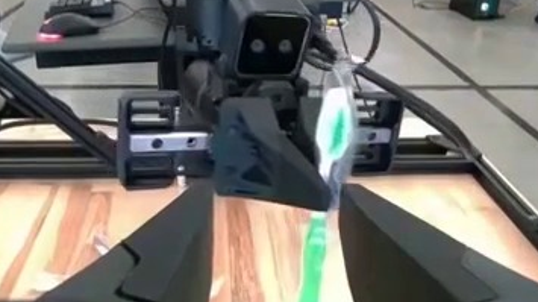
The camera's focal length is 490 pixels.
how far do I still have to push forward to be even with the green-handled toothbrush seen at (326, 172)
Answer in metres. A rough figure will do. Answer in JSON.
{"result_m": 0.11}
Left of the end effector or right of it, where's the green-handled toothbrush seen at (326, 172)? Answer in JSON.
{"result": "right"}
